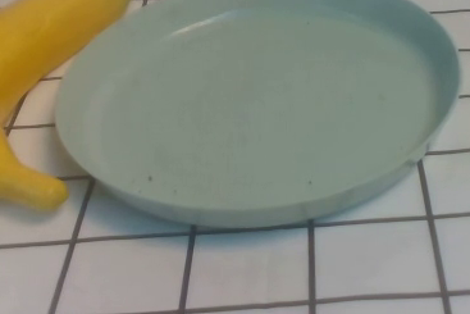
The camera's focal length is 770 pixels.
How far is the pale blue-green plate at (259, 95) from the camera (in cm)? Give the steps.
True span: about 18.1 cm
Edges: (56, 122), (459, 82)
Apparent span = sqrt((459 - 56)^2 + (122 - 82)^2) = 405 px
Depth = focal length * true span / apparent span = 770 * 18.1 / 405 = 34.4 cm
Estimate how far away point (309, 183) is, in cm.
32.6
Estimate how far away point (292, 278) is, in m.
0.290
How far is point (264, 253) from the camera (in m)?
0.300
